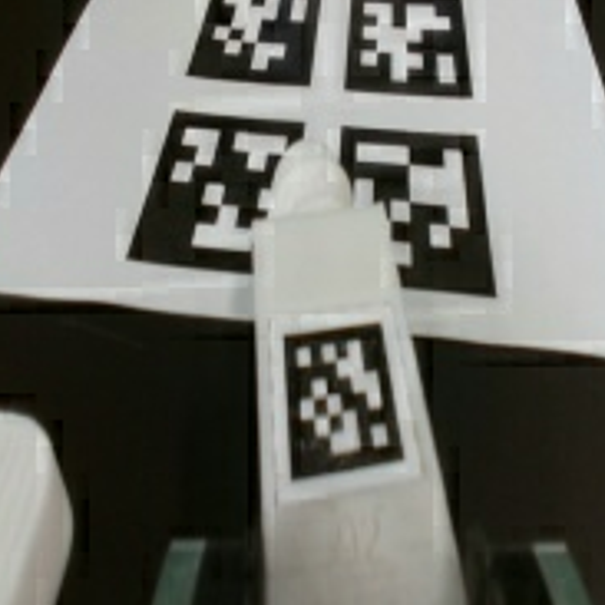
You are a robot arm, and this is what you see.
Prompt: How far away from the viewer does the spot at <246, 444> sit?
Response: 12.9 centimeters.

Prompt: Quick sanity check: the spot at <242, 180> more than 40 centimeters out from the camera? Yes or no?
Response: No.

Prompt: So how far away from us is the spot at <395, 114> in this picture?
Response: 19.1 centimeters.

